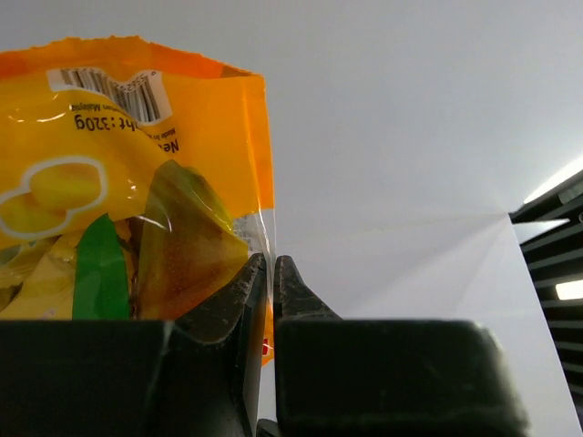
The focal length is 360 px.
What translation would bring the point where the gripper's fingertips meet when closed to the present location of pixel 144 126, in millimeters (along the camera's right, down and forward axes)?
(-58, -60, 11)

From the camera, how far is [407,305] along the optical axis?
0.891 metres

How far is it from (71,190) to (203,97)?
0.237 feet

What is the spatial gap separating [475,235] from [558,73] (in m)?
0.553

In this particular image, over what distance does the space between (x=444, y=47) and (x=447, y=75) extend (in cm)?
4.7

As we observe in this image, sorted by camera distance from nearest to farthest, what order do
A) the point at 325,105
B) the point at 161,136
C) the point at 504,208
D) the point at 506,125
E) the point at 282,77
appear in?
the point at 161,136, the point at 282,77, the point at 325,105, the point at 506,125, the point at 504,208

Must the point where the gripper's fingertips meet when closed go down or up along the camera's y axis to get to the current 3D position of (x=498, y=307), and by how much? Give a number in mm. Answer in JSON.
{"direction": "down", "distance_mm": 189}

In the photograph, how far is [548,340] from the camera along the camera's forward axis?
810mm

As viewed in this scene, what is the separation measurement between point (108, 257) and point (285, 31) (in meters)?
0.266

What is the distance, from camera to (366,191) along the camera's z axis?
70.3cm

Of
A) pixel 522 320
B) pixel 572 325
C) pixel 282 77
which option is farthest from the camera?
pixel 572 325

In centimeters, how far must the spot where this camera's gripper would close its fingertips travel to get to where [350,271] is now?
81.9

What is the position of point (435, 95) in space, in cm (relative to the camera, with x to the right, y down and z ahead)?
(18.9, -15.9, 44.4)

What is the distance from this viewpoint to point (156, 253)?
6.20 inches

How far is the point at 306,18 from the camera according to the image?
1.034ft

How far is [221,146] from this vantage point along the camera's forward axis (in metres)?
0.165

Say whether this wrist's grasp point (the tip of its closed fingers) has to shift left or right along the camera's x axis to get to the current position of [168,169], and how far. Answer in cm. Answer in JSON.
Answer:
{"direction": "left", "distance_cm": 4.7}

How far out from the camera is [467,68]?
407 millimetres

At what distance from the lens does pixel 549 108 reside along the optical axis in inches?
19.89

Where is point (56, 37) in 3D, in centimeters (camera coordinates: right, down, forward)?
(-18.8, -15.3, 29.3)

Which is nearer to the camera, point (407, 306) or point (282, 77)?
point (282, 77)

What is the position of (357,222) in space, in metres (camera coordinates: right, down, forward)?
(0.179, 0.001, 0.877)

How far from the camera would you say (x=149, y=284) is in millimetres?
155

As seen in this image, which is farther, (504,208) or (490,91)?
(504,208)

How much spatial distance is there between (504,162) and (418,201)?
0.187 metres

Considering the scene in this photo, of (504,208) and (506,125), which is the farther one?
(504,208)

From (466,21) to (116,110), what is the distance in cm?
34.5
